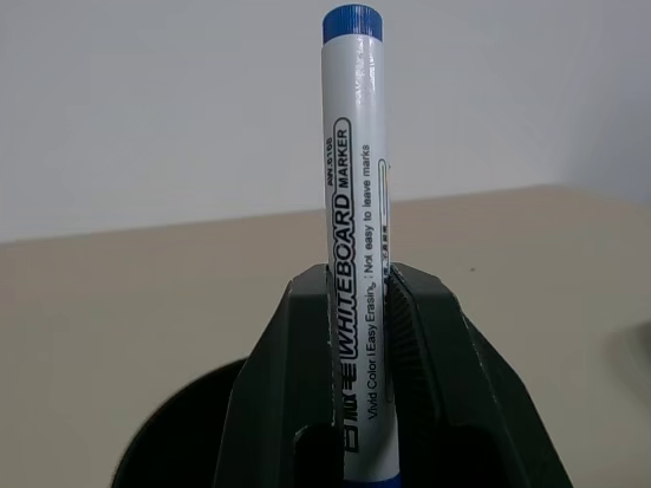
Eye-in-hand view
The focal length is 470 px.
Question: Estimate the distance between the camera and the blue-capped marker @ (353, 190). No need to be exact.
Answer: 0.09 m

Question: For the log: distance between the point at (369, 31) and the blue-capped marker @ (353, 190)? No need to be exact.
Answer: 0.03 m

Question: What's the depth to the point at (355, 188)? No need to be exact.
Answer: 0.09 m

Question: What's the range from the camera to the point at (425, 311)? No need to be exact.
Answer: 0.07 m

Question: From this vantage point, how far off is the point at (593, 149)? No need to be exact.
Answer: 0.83 m

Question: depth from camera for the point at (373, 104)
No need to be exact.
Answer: 0.09 m

